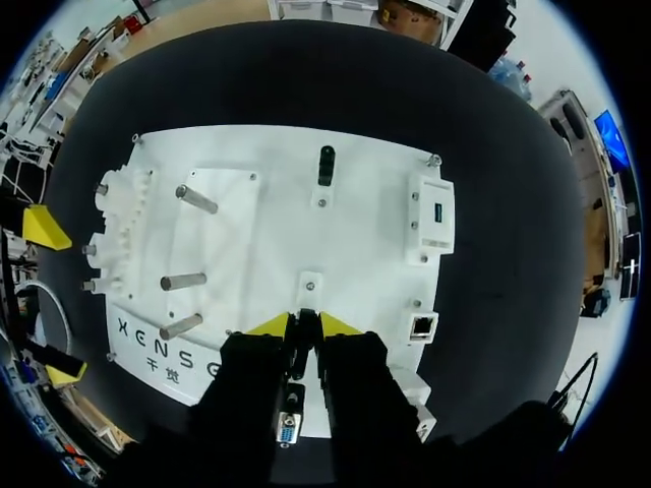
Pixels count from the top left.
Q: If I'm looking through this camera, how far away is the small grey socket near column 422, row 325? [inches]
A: The camera is 4.7 in from the small grey socket near column 422, row 325.
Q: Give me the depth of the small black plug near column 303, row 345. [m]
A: Depth: 0.095 m.
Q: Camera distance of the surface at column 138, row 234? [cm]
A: It's about 14.0 cm away.
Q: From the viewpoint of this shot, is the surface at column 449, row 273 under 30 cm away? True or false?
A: true
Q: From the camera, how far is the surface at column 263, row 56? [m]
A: Close to 0.170 m.
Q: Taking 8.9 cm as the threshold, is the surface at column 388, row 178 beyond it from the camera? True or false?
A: true
